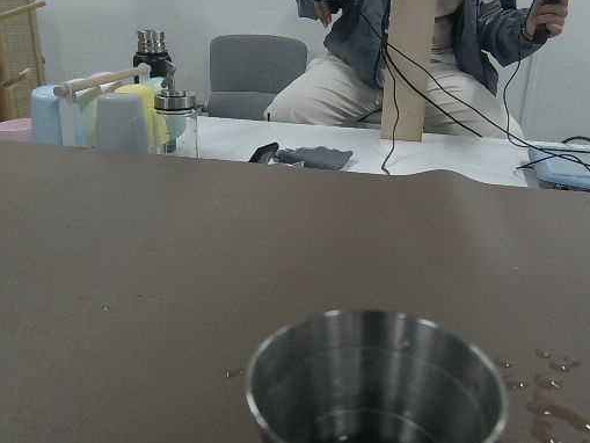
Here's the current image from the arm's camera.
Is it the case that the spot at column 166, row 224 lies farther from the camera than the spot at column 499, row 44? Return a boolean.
false
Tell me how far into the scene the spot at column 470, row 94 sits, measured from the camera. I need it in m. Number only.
1.42
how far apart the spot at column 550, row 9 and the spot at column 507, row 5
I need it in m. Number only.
0.31
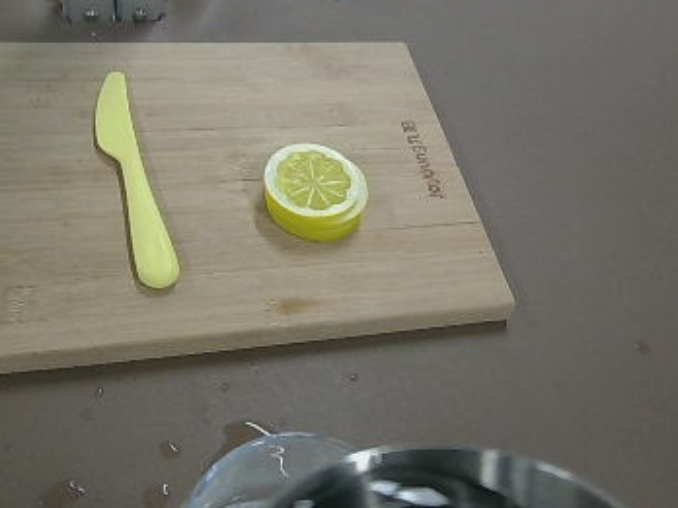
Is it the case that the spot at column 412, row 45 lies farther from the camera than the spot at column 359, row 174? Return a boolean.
true
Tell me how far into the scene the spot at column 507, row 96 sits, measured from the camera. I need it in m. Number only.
0.68
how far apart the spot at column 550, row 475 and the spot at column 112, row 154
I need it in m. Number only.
0.36
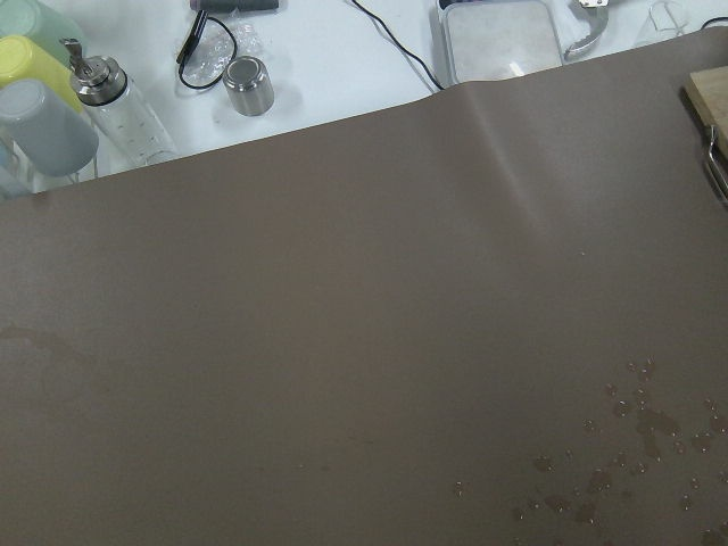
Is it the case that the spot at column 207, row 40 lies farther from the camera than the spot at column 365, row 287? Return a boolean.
true
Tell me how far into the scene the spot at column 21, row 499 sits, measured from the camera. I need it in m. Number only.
0.44
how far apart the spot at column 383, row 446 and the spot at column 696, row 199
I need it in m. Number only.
0.38
